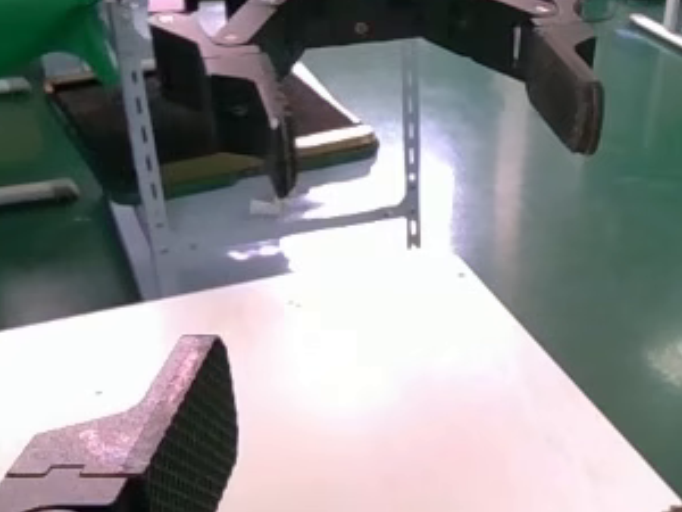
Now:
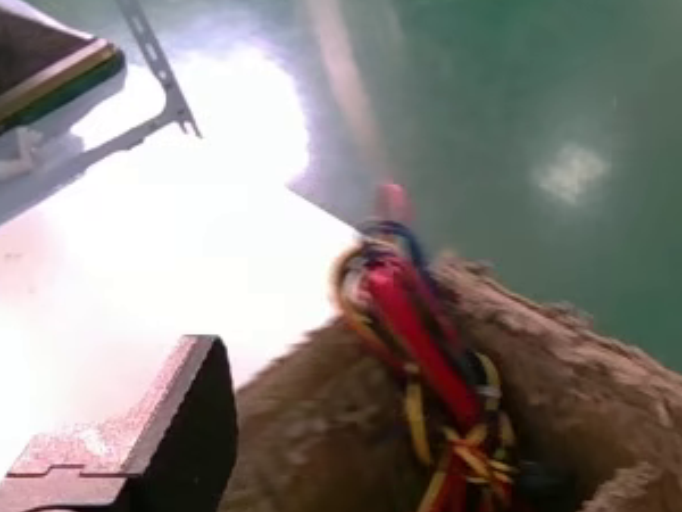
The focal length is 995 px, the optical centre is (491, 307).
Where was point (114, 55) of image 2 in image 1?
[371, 143]
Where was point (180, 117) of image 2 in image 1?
[409, 215]
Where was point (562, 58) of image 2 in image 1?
out of view
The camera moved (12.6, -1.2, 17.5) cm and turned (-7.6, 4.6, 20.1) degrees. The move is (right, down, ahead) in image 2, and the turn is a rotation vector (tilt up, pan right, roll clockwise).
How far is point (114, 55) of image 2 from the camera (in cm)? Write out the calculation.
In image 1: (371, 143)
Lens distortion: small
Corrected for the turn = (371, 143) rotated by (7.6, -4.6, -20.1) degrees = (211, 71)
Disparity in x = 211 - 114 = 97 px
Pixels from centre = 211 - 491 = -280 px
Depth = (focal length * move right - pixels from centre * move ahead) / disparity = (995 * 12.6 - (-280) * 17.5) / 97 = (12537 - (-4900)) / 97 = 17437 / 97 = 179.8 cm
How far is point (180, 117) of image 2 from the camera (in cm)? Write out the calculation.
In image 1: (409, 215)
Lens distortion: small
Corrected for the turn = (409, 215) rotated by (7.6, -4.6, -20.1) degrees = (276, 130)
Disparity in x = 276 - 180 = 96 px
Pixels from centre = 276 - 491 = -215 px
Depth = (focal length * move right - pixels from centre * move ahead) / disparity = (995 * 12.6 - (-215) * 17.5) / 96 = (12537 - (-3762.5)) / 96 = 16299.5 / 96 = 169.8 cm
